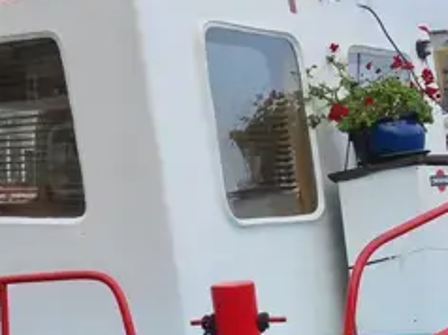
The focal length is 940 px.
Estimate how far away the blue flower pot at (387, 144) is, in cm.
443.0
